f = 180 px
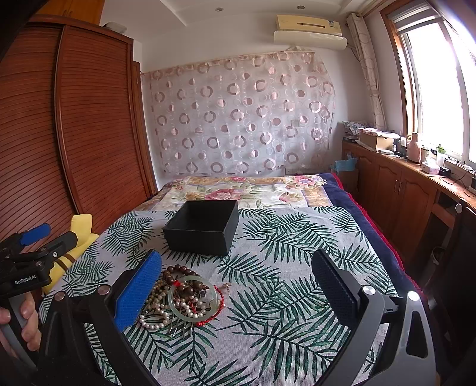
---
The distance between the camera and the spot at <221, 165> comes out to 2.26 m.
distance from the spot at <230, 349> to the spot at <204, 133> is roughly 2.21 m
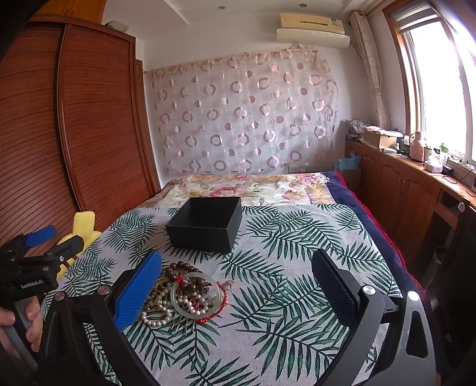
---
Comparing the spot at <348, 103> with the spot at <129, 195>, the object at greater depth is the spot at <348, 103>.
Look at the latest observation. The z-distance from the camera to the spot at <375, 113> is 1.50 m.
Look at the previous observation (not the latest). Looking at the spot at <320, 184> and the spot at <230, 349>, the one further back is the spot at <320, 184>.
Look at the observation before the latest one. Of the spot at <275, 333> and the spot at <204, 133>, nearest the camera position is the spot at <275, 333>.
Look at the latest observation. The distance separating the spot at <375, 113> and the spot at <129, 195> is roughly 2.59 m.
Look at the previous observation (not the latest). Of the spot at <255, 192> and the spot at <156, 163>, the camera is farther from the spot at <156, 163>.
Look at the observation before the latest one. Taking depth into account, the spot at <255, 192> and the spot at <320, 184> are 0.52 m apart.
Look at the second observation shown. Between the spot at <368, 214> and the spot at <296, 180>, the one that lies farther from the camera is the spot at <296, 180>.
